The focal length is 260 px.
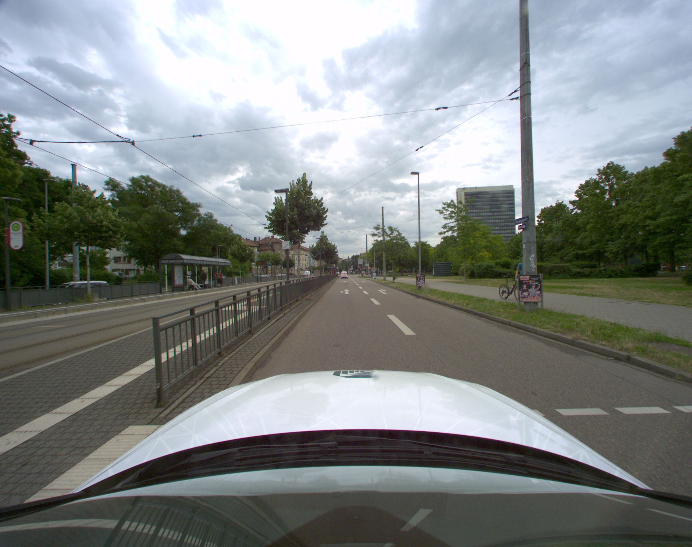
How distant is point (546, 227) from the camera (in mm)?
56249

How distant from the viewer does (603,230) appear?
32.7 meters

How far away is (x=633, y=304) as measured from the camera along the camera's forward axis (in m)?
8.63

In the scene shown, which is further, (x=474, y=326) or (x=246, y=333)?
(x=474, y=326)

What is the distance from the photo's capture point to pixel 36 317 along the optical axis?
9.31m

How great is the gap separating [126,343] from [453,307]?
10.5m

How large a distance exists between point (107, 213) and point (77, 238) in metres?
1.71

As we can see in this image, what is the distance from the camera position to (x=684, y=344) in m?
4.64

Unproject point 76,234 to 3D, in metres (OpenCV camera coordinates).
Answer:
(-13.16, -1.75, 12.44)

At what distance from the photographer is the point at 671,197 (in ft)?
62.8

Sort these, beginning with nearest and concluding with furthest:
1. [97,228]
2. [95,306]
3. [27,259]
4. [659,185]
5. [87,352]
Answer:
[87,352] → [95,306] → [97,228] → [27,259] → [659,185]

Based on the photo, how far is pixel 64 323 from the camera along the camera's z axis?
863 centimetres

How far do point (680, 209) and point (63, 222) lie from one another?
180 feet

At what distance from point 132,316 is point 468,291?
1668 cm

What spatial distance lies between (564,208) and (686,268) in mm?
46796

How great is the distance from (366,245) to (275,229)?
2287 inches

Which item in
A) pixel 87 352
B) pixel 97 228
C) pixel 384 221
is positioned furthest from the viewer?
pixel 384 221

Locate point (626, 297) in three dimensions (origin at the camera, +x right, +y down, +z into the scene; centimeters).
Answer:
(1079, 98, 1015)

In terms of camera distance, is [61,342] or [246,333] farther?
[61,342]

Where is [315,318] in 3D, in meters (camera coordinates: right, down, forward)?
(-1.12, 1.45, 8.16)

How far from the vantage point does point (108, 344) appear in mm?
5078

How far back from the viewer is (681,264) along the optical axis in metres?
14.0

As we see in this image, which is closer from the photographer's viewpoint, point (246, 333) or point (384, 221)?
point (246, 333)
